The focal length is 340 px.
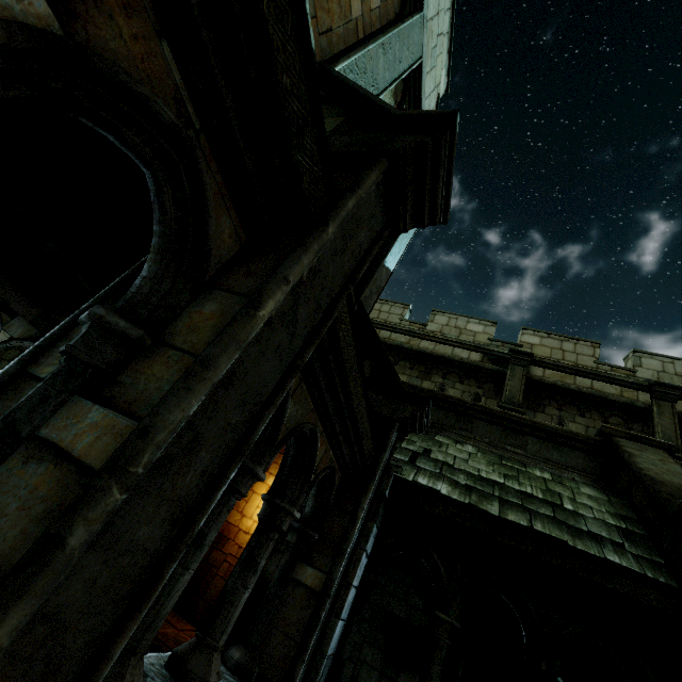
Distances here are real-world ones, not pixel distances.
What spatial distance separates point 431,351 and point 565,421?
4123 mm

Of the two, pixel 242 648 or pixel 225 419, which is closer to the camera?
pixel 225 419

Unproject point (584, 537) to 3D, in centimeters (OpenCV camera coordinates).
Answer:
(276, 223, 386)

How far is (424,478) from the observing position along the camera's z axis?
446 cm

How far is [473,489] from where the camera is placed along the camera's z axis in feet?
14.5

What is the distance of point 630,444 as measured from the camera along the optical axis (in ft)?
17.3

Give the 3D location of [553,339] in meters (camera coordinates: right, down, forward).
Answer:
(6.75, -0.05, 10.82)

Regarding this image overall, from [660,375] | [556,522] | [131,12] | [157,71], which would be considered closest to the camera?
[131,12]

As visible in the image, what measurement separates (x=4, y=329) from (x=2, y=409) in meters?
5.87

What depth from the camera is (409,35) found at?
5.14 meters

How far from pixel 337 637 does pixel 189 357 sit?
12.9 ft

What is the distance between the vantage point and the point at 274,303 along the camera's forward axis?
1.33 metres

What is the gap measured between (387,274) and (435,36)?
4.35m

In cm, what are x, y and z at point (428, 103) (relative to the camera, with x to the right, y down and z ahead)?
(176, -475, 683)

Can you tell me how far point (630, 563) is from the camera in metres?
3.57

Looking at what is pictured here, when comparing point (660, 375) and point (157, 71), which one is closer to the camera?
point (157, 71)

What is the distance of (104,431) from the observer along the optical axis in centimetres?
105

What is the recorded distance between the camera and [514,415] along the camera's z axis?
612 cm

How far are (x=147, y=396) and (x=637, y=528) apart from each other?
5674 millimetres

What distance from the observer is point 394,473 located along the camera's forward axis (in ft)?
14.7

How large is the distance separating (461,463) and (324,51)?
5538 millimetres

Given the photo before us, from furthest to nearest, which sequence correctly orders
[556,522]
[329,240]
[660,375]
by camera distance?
[660,375] → [556,522] → [329,240]

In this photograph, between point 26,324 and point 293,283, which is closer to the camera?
point 293,283
